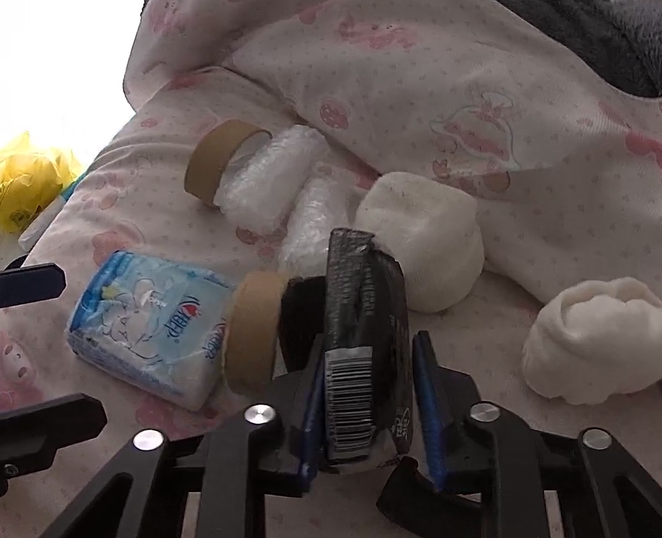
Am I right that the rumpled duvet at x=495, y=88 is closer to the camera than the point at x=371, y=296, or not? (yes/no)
no

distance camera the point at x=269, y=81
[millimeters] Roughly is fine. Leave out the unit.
289

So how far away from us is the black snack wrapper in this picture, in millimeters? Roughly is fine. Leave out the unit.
104

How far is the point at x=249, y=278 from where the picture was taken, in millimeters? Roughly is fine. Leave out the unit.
134

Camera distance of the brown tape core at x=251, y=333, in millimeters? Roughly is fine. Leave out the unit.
117

